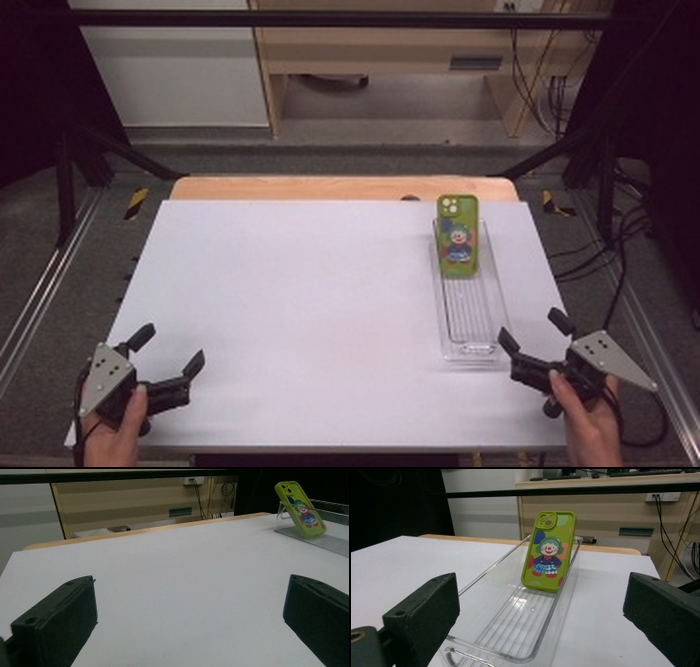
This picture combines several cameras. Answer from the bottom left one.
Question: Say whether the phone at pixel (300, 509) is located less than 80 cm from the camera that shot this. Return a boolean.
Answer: True

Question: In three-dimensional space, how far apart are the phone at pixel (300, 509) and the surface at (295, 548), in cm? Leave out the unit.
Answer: 9.8

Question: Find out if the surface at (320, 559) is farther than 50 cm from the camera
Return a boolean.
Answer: False

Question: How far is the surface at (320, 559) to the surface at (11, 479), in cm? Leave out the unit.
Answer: 117.7

